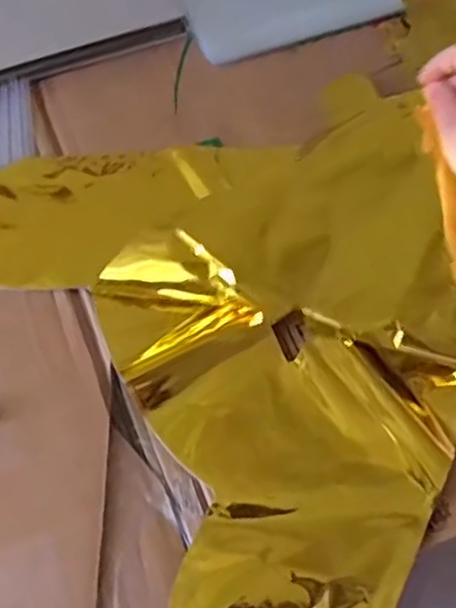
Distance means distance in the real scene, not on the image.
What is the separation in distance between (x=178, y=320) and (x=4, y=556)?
6.68 inches

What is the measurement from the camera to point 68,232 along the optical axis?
45.7 cm

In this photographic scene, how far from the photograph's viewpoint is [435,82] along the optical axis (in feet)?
1.487

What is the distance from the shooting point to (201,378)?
16.06 inches

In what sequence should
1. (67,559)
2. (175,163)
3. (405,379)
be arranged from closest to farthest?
(67,559)
(405,379)
(175,163)

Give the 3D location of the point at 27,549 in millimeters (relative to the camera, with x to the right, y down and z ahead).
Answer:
(-109, 134, 354)

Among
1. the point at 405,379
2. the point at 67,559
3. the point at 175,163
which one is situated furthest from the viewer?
the point at 175,163

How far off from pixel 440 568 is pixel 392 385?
0.565 ft

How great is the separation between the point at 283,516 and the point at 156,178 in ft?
0.801

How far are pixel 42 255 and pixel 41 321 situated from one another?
2.11 inches

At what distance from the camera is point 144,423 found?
393mm

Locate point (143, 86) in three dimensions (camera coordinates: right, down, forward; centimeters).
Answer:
(-6.7, -16.9, 52.6)

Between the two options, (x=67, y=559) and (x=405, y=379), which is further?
(x=405, y=379)

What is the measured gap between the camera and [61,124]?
1.670 ft

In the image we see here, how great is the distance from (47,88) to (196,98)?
4.64 inches

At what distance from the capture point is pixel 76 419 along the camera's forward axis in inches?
15.45

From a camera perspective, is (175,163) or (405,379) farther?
(175,163)

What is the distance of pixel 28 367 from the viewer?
40.3cm

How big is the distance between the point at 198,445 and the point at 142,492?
4.2cm

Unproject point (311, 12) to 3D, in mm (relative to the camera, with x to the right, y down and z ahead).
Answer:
(70, -251, 595)

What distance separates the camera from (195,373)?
16.11 inches

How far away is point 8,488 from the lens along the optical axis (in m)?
0.368

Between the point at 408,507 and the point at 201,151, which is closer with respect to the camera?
the point at 408,507
